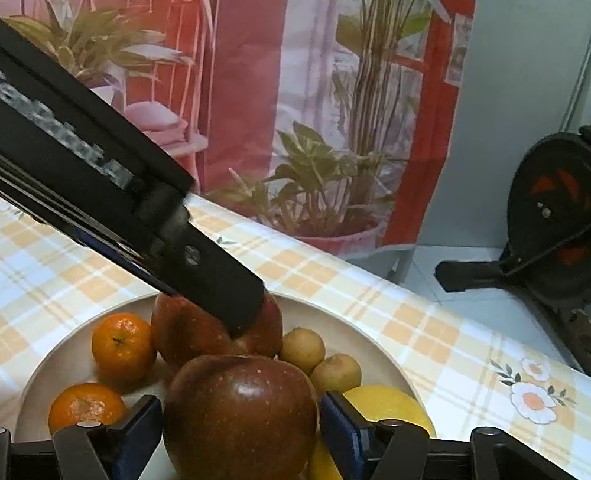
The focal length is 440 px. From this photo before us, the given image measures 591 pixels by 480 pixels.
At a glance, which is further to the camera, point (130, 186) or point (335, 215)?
point (335, 215)

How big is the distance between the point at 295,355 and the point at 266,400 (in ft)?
0.328

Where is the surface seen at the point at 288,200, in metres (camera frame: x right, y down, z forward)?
(-0.012, -0.073, 0.816)

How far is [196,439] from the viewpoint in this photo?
0.126 meters

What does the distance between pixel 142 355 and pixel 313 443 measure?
106mm

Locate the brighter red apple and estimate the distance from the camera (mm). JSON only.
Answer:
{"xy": [192, 327], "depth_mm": 197}

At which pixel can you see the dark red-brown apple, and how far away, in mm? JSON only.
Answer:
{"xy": [240, 428], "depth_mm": 124}

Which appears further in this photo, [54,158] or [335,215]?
[335,215]

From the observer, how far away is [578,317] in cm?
109.5

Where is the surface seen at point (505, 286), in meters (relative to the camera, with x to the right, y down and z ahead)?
(0.662, 0.124, 1.270)

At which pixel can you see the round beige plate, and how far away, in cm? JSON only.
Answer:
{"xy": [387, 360], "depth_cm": 23.0}

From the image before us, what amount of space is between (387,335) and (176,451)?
7.44 inches

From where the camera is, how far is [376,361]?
23.3cm

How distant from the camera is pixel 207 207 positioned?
1.385 feet

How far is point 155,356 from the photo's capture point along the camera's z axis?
0.714ft

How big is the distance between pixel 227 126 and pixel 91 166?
0.653m

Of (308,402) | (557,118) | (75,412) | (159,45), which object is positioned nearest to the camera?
(308,402)

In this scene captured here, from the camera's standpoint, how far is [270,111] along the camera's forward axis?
71.3cm

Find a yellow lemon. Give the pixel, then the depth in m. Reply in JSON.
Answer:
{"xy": [387, 407], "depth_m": 0.163}

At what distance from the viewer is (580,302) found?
999 millimetres

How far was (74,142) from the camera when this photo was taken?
70mm
